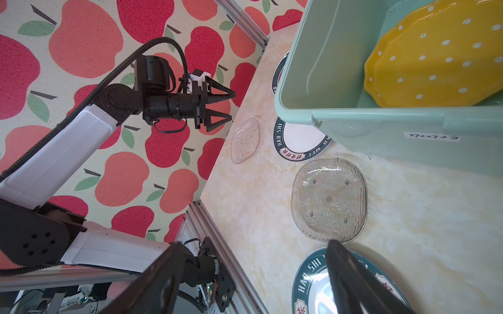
[request] Which way should the gripper move sideways to line up with the yellow scalloped plate near <433, 63>, left or right?
[reply] right
[request] From the camera's point of view, does the mint-green plastic bin near <456, 146> need to move closer or farther to get to the yellow scalloped plate near <433, 63>?
[reply] farther
[request] What sideways direction in this view does the mint-green plastic bin near <456, 146> need to be moved for it to be in line with the gripper?
[reply] left
[request] Vertically in the frame, which direction is the yellow scalloped plate near <433, 63> from the mint-green plastic bin near <456, 146>: down or up?
[reply] up
